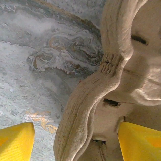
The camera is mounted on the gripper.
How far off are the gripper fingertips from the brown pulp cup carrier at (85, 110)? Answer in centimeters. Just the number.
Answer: 1.7
